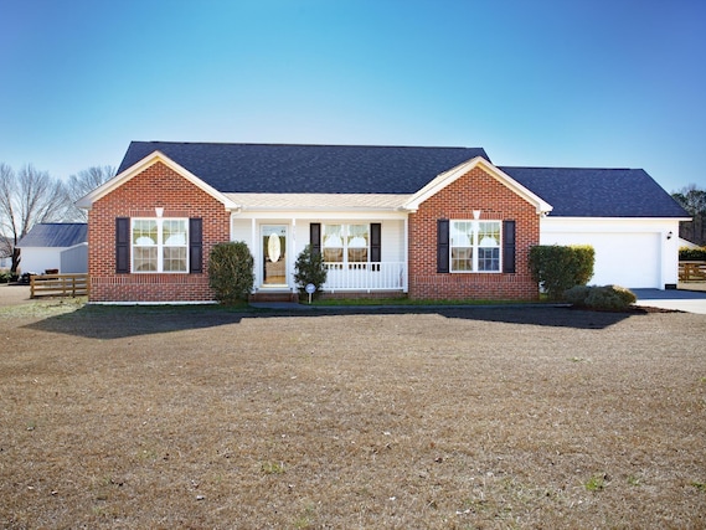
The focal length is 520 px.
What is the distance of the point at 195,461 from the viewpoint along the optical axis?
423cm

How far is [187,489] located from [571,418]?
374 centimetres

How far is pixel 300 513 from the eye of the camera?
339 cm

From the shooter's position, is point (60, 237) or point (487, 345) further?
point (60, 237)

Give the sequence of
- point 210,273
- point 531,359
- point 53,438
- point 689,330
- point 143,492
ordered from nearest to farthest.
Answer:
point 143,492, point 53,438, point 531,359, point 689,330, point 210,273

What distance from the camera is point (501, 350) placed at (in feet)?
29.6

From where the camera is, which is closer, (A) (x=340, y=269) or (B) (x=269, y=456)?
(B) (x=269, y=456)

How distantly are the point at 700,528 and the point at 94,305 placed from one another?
16.7 m

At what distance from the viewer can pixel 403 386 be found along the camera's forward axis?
6576mm

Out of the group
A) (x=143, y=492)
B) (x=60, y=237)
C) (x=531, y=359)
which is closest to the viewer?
(x=143, y=492)

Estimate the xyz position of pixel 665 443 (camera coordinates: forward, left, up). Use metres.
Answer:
(4.61, -2.77, -1.58)

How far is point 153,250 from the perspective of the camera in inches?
656

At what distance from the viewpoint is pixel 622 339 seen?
10238mm

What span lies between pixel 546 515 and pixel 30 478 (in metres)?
3.71

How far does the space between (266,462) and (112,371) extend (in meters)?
4.19

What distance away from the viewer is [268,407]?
570cm

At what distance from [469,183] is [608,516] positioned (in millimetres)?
14931

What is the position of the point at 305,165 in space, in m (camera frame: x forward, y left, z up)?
(23.12, 2.08, 4.40)

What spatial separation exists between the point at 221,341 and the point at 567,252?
1221 centimetres

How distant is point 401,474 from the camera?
3.98 meters

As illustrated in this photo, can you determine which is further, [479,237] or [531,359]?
[479,237]

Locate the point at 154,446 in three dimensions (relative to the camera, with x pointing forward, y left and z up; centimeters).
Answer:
(455, 173, -158)

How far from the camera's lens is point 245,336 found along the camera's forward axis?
10492 millimetres
